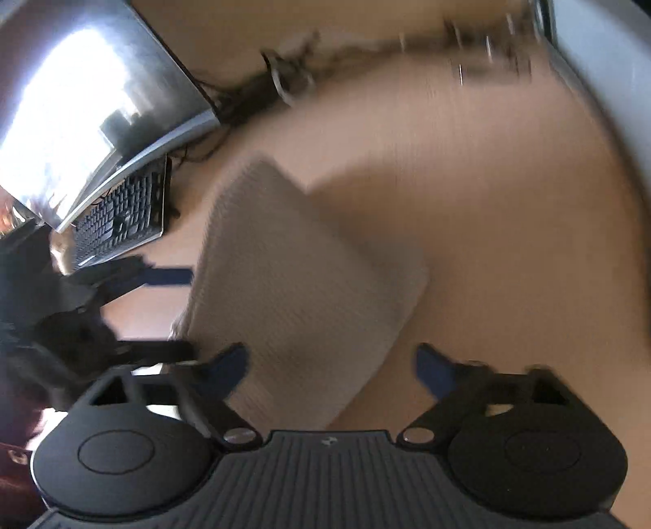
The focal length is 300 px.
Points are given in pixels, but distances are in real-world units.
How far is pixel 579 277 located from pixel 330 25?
44.0cm

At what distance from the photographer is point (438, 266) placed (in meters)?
0.23

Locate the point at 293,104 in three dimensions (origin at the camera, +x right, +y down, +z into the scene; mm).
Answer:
(-58, -273, 428)

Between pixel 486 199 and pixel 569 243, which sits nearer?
pixel 569 243

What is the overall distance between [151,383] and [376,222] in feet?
0.79

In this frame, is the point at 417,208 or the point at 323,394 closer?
the point at 323,394

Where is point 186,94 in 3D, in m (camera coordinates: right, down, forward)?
(-0.156, -0.197, 0.259)

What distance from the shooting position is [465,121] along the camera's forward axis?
10.94 inches

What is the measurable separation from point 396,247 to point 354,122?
0.20 metres

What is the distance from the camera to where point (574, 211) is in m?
0.19

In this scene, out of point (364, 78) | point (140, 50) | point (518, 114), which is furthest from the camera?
point (364, 78)

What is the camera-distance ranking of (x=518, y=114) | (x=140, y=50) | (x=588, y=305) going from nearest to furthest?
(x=588, y=305) < (x=140, y=50) < (x=518, y=114)

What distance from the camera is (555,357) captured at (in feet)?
0.55

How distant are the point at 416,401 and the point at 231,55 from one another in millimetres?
540

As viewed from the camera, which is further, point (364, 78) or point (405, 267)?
point (364, 78)

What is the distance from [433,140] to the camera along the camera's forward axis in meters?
0.29

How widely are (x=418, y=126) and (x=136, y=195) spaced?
456 millimetres

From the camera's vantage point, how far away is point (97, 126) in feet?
0.96

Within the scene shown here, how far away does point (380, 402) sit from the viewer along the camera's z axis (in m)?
0.21

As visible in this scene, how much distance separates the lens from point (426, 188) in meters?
0.27

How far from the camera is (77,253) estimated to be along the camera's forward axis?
0.53 meters

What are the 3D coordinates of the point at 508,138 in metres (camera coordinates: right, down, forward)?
(0.183, -0.140, 0.247)

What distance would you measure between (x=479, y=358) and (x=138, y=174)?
1.851 feet
